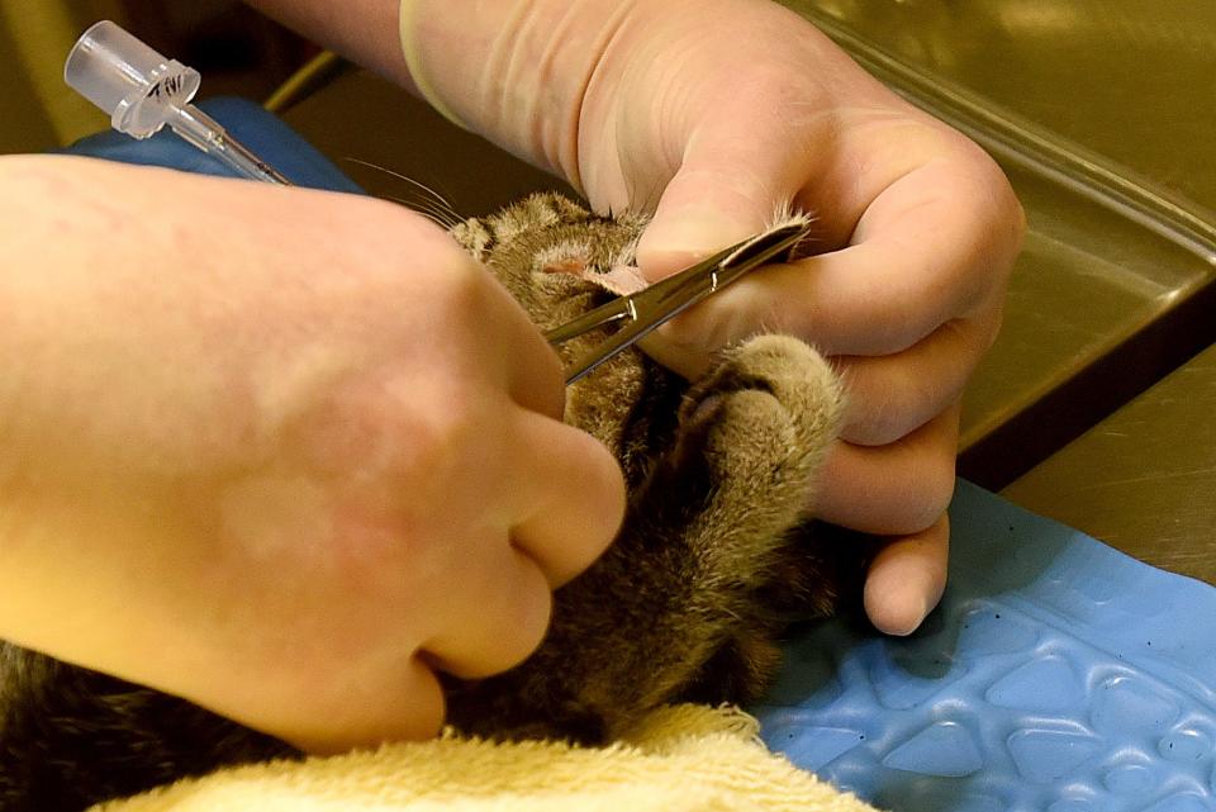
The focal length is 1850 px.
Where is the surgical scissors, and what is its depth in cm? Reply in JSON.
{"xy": [671, 297], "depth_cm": 40.7}
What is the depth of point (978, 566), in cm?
46.5
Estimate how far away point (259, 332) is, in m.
0.317
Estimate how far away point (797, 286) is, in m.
0.428
